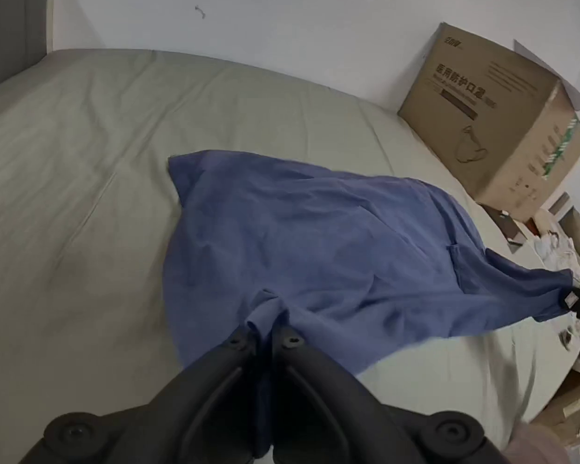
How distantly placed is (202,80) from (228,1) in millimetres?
389

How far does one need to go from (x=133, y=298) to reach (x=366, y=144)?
0.62m

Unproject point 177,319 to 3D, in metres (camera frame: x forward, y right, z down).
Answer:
(0.202, -0.094, 0.075)

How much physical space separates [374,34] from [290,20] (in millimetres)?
343

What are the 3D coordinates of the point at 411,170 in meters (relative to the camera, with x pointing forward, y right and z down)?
(0.639, 0.320, -0.156)

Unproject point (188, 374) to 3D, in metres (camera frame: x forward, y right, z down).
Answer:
(0.072, -0.031, 0.045)

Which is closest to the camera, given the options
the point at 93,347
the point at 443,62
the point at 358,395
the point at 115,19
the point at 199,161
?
the point at 358,395

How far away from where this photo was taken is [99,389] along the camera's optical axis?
147 millimetres

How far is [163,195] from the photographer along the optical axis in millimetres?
297

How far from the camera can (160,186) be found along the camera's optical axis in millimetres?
306

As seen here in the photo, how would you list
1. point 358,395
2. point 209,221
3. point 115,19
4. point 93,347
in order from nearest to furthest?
point 358,395 → point 93,347 → point 209,221 → point 115,19

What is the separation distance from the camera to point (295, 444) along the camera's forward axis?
7.6 centimetres

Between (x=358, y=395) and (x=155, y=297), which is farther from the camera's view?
(x=155, y=297)

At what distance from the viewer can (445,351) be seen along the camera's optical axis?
29.5 centimetres

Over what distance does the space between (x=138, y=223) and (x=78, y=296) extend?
0.344ft

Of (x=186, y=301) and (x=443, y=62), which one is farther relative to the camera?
(x=443, y=62)

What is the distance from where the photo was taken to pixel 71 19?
0.51 metres

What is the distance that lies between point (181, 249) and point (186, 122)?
0.965ft

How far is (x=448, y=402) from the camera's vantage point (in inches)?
9.69

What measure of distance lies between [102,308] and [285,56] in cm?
99.7

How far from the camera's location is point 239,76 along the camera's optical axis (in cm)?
70.4

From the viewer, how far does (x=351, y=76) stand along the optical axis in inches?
37.56

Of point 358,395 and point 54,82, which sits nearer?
point 358,395
